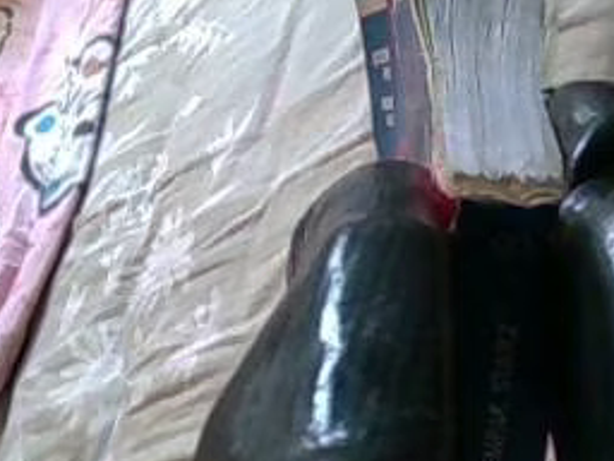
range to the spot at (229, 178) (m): 0.746
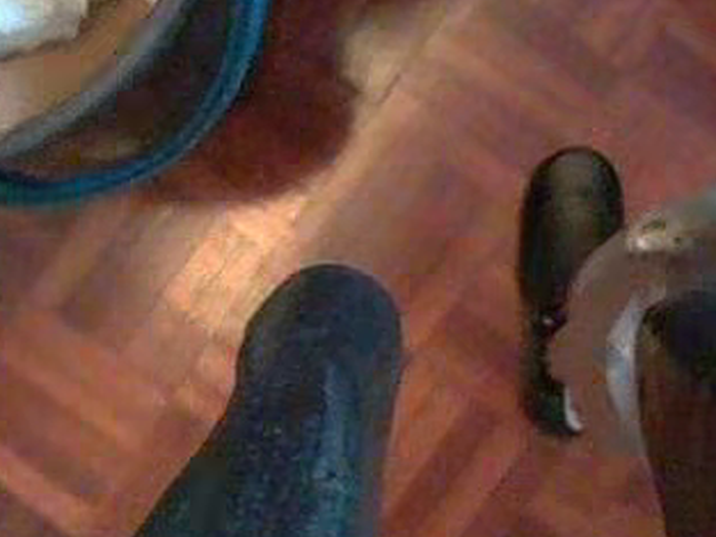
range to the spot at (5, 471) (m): 0.713
